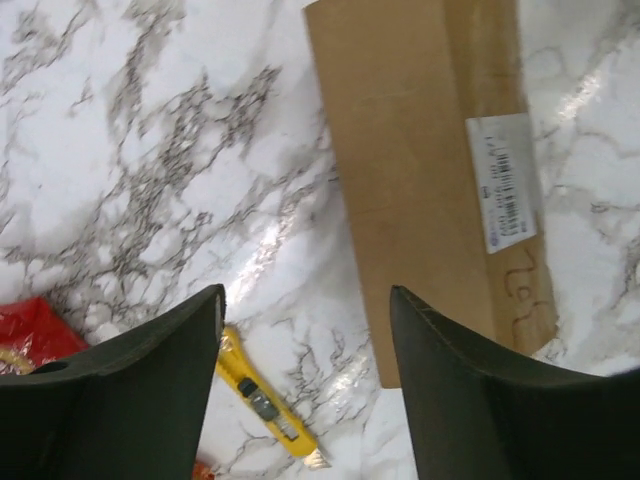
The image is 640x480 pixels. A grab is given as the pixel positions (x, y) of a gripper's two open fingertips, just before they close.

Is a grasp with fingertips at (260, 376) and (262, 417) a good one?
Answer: No

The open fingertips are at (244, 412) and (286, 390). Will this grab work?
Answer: Yes

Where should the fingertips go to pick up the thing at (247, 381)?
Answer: [[241, 412], [283, 384]]

